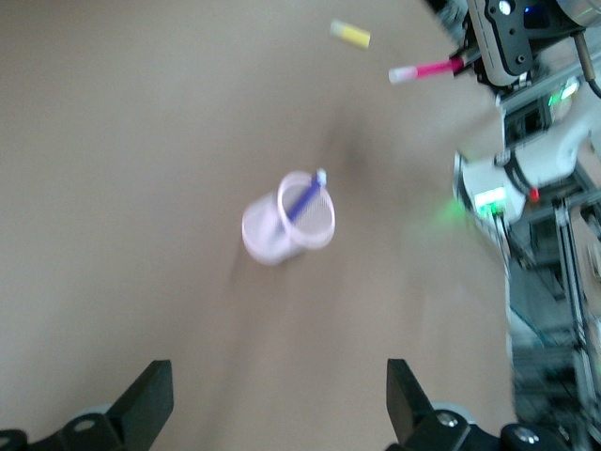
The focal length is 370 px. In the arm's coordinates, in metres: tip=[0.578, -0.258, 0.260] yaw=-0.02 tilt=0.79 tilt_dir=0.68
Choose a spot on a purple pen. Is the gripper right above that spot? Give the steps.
Purple pen: pixel (306, 198)
Where the gripper would land: (130, 375)
Gap right in the image ≈ 0.148 m
Gap up in the image ≈ 0.199 m
Image right, in the arm's axes = (cos(yaw), sin(yaw)) = (cos(-0.02), sin(-0.02)) = (1.000, -0.020)
Image up, in the arm's axes = (-sin(yaw), cos(yaw)) = (0.020, 1.000)
Move = gap right × image right + gap up × image up = 0.148 × (1.000, -0.020) + 0.199 × (0.020, 1.000) = (0.152, 0.196) m
New position = tip + move = (0.578, -0.258) + (0.152, 0.196) = (0.730, -0.062) m
Length of the move = √(0.152² + 0.196²) = 0.248 m
Lined up (within 0.02 m)? 0.248 ≥ 0.02, so no
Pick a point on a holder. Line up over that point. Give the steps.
Holder: pixel (273, 241)
Where the gripper would land: (130, 375)
Gap right in the image ≈ 0.142 m
Gap up in the image ≈ 0.162 m
Image right, in the arm's axes = (cos(yaw), sin(yaw)) = (cos(-0.02), sin(-0.02)) = (1.000, -0.020)
Image up, in the arm's axes = (-sin(yaw), cos(yaw)) = (0.020, 1.000)
Move = gap right × image right + gap up × image up = 0.142 × (1.000, -0.020) + 0.162 × (0.020, 1.000) = (0.145, 0.159) m
New position = tip + move = (0.578, -0.258) + (0.145, 0.159) = (0.723, -0.099) m
Length of the move = √(0.145² + 0.159²) = 0.215 m
Lined up before moving (within 0.02 m)? 0.215 ≥ 0.02, so no
